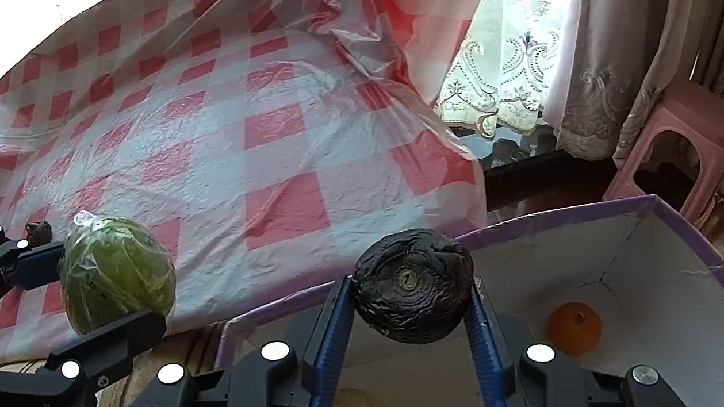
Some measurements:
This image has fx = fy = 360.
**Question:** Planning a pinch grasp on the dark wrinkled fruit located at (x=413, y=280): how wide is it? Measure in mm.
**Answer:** 38

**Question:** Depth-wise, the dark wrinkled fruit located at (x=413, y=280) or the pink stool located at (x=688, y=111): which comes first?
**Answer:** dark wrinkled fruit

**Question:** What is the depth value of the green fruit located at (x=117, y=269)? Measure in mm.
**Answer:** 98

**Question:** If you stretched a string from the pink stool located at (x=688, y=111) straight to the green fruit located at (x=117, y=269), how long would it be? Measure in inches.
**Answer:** 43.2

